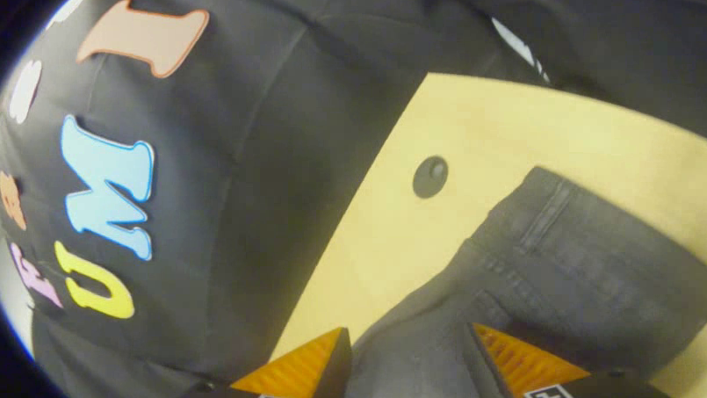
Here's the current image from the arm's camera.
If I'm looking through this camera, how far away is pixel (x=221, y=125)?
a. 49.0 cm
b. 24.7 cm
c. 97.3 cm
a.
Okay, how far behind pixel (x=508, y=154) does pixel (x=376, y=307) sit?
a. 2.7 cm
b. 17.4 cm
c. 9.4 cm
d. 5.1 cm
c.
When you look at this picture and think about how far things are from the camera, which would you say is nearer, pixel (x=235, y=368) or pixel (x=528, y=219)?
a. pixel (x=528, y=219)
b. pixel (x=235, y=368)
a.
How far from pixel (x=407, y=135) is pixel (x=528, y=219)?
a. 43.3 cm
b. 26.8 cm
c. 70.0 cm
b.
